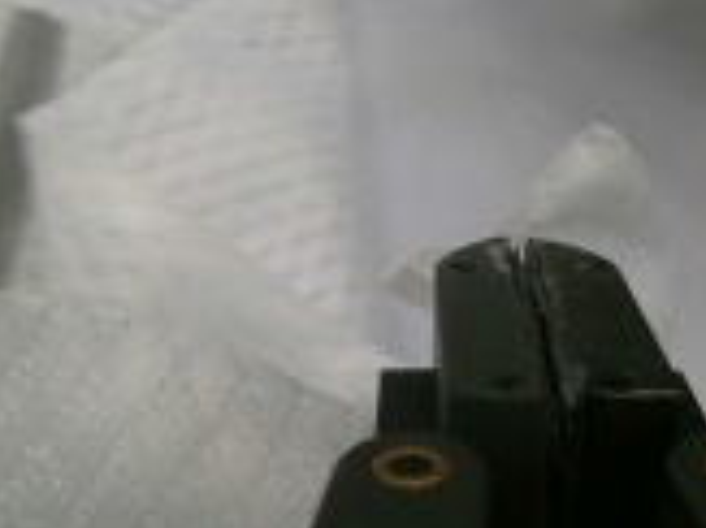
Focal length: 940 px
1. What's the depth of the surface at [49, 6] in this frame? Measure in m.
0.217 meters.
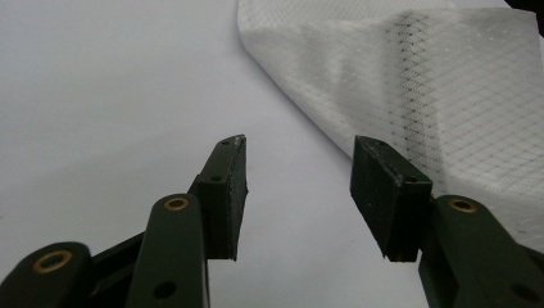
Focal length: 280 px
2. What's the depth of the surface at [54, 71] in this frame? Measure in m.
0.168 meters.
